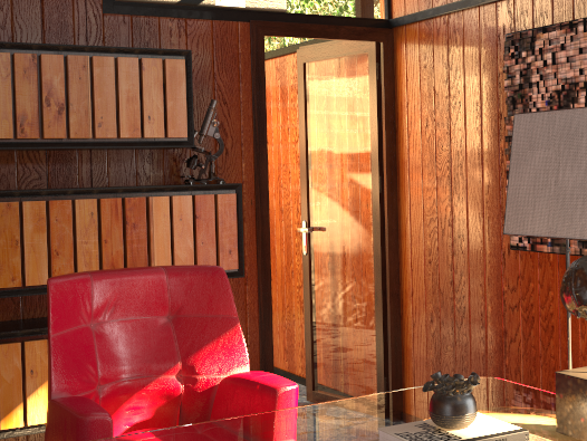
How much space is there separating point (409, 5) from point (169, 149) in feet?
4.38

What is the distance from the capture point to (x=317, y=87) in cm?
522

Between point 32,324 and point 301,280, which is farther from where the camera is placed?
point 301,280

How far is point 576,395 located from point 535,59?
1.88 m

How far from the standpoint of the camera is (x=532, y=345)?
12.9ft

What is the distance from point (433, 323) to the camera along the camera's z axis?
15.0 ft

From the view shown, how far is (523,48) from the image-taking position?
12.4 feet

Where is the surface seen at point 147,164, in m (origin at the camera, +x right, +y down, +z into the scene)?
(-0.61, -0.24, 4.27)

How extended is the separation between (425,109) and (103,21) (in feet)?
4.83

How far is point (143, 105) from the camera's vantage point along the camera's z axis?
3928 millimetres

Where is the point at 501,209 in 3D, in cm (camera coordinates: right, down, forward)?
(87, -5, 406)

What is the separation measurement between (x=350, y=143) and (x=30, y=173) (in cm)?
164

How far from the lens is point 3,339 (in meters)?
3.76

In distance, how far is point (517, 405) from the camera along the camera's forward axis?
2.50 meters

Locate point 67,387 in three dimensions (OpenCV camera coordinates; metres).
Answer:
(-0.63, 0.47, 2.89)

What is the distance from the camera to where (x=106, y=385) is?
121 inches

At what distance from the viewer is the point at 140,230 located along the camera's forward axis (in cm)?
394

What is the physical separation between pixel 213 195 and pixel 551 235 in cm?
218

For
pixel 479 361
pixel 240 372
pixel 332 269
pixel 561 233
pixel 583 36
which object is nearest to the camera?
pixel 561 233

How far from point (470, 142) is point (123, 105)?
1461 mm

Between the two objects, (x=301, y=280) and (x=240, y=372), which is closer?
(x=240, y=372)

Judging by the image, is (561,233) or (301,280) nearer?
(561,233)

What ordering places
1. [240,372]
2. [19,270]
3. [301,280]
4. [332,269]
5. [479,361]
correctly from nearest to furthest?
[240,372], [19,270], [479,361], [332,269], [301,280]
